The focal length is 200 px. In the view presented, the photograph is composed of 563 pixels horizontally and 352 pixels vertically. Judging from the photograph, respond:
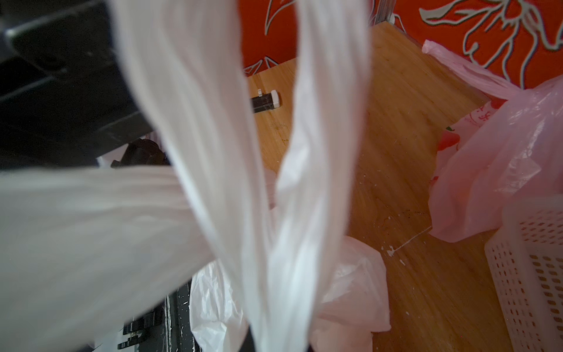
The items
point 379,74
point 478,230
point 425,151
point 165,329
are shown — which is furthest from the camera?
point 379,74

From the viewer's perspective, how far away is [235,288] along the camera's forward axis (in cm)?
5.5

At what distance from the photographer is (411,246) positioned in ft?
1.13

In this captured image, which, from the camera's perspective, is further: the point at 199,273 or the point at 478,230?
the point at 478,230

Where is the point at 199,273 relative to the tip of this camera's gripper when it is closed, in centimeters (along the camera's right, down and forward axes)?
(-7.6, 4.4, 10.2)

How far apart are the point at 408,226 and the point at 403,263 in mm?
62

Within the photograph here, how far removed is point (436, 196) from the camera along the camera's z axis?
0.31m

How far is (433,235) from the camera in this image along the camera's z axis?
1.044 feet

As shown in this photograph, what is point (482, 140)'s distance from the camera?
0.886ft

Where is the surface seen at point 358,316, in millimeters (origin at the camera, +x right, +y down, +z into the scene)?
(34, 55, 80)

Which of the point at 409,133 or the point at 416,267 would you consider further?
the point at 409,133

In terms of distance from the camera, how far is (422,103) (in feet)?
1.55

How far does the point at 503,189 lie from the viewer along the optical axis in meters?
0.26

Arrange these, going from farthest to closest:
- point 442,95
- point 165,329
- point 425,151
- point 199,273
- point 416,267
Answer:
point 442,95
point 425,151
point 416,267
point 199,273
point 165,329

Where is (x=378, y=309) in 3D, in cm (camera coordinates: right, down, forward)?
(9.6, 12.0, 18.3)

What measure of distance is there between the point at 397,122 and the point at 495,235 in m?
0.26

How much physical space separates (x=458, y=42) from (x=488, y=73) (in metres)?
0.34

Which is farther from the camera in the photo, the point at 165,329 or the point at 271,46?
the point at 271,46

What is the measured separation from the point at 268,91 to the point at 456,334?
598 millimetres

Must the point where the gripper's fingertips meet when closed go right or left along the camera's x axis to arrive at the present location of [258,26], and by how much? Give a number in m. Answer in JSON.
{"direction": "left", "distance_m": 0.051}

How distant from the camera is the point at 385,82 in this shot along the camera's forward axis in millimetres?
523

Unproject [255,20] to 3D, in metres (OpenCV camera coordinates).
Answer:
(-0.057, -0.400, 0.560)

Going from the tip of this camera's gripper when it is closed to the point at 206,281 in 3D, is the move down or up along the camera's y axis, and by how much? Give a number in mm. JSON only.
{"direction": "down", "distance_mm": 54}

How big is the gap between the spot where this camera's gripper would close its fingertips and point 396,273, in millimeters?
327

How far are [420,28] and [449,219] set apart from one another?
1.802 ft

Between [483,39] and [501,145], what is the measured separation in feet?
1.15

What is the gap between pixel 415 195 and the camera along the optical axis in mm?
380
